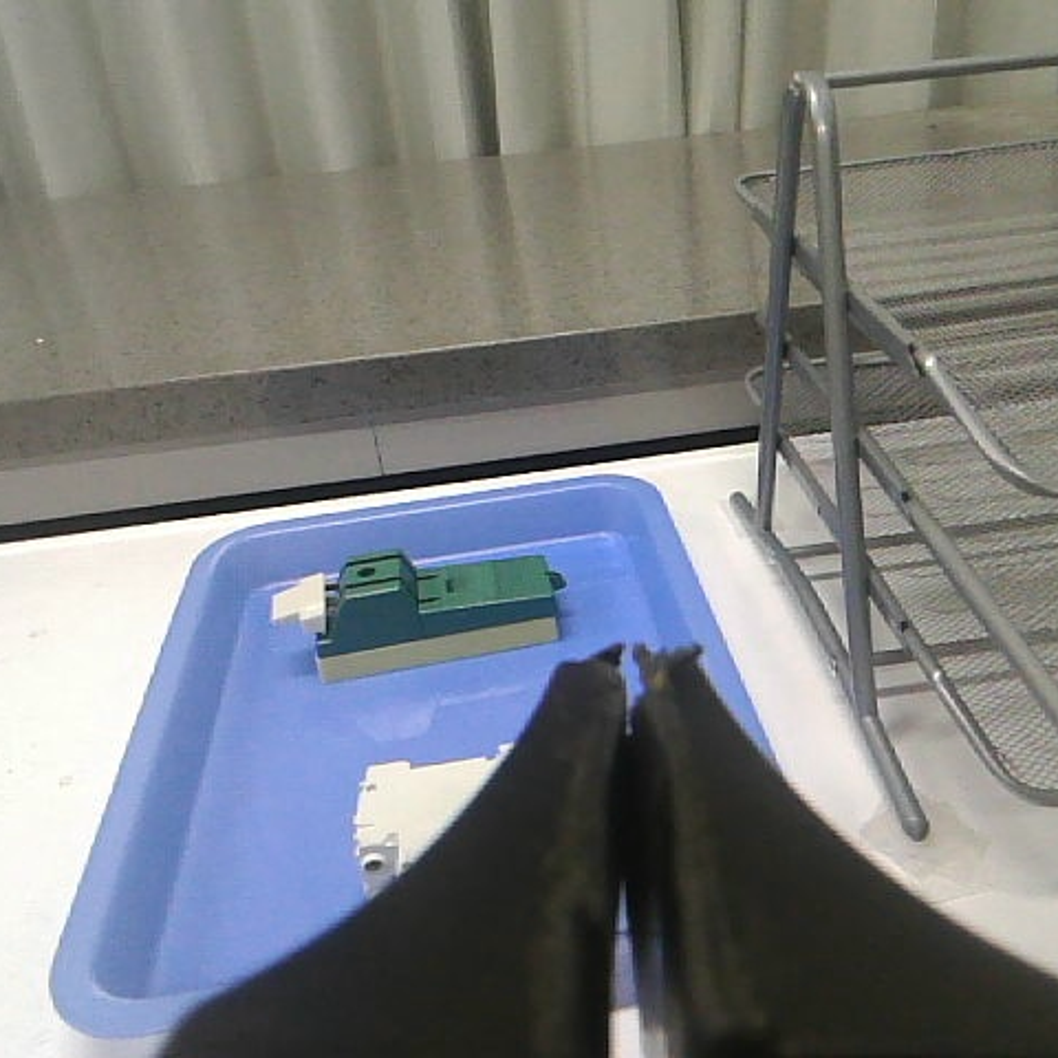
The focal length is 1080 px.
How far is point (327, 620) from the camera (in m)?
0.530
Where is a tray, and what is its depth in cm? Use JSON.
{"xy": [221, 860], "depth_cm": 43.8}
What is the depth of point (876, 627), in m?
0.529
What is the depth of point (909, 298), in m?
0.511
